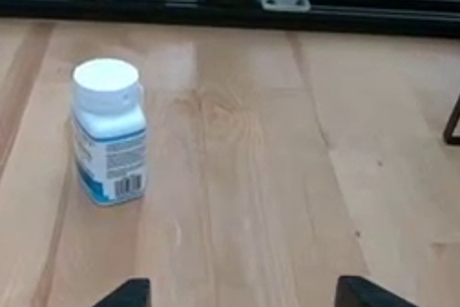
The actual length of the vial at x=106, y=86 is close to 9.2 cm.
The vial at x=106, y=86 has a width of 4.3 cm.
In this image, the depth of the vial at x=106, y=86 is roughly 34.9 cm.
